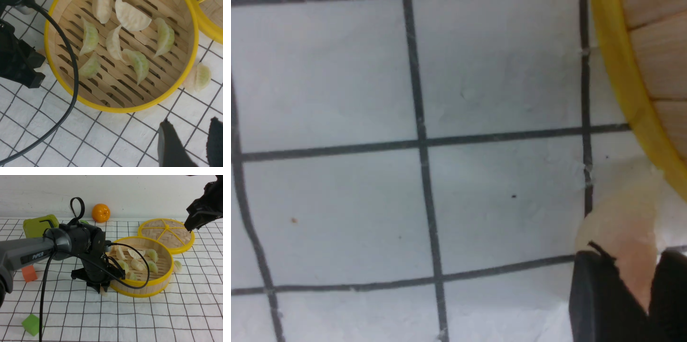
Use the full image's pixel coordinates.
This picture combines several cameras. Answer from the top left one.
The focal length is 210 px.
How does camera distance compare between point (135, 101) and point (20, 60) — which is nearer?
point (20, 60)

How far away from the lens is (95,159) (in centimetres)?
34.7

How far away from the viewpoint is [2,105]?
0.37m

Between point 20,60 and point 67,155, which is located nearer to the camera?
point 20,60

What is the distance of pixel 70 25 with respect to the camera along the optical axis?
0.35 meters

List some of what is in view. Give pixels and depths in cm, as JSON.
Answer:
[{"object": "pinkish dumpling", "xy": [190, 79], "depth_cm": 33.8}, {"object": "greenish dumpling", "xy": [202, 77], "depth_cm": 33.5}]

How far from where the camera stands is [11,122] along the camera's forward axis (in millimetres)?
368

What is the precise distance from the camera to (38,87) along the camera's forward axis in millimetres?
294

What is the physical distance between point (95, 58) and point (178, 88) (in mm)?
145

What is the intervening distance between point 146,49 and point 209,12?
0.377 ft

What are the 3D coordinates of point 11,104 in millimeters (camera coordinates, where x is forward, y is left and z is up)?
(372, 178, -37)

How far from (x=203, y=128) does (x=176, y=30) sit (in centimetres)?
16.0

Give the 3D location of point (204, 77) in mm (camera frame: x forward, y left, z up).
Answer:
(335, -146, 10)

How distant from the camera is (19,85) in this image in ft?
1.23

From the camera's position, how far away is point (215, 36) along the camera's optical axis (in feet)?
1.11

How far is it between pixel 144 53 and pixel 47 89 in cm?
17.8

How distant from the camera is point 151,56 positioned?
33.7cm
